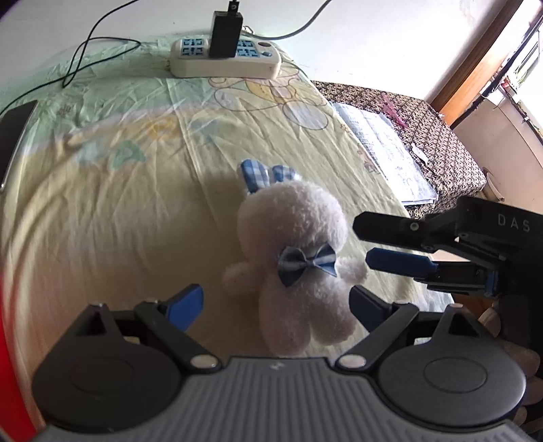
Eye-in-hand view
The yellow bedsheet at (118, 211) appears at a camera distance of 19 cm.
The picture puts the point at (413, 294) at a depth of 23 cm.
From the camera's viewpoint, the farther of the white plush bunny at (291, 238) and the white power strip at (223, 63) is the white power strip.
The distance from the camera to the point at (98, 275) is 16 cm.
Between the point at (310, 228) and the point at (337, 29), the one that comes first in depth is the point at (310, 228).
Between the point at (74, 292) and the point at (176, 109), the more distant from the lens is the point at (176, 109).
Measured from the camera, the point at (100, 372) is 4 cm away.
